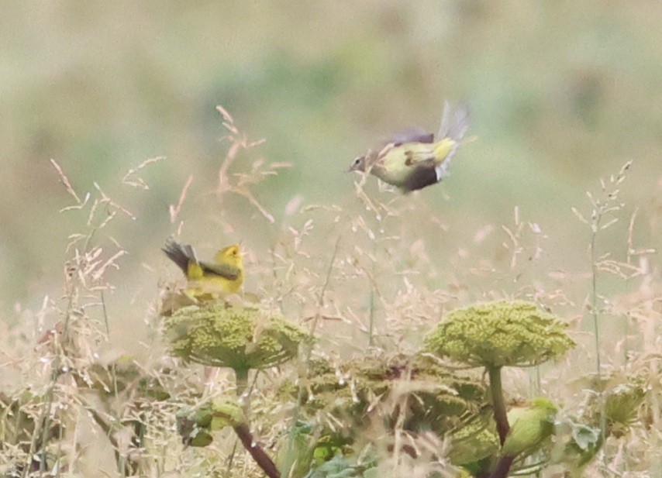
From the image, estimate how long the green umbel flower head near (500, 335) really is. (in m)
about 0.140 metres
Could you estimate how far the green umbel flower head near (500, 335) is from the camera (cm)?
about 148.0 centimetres
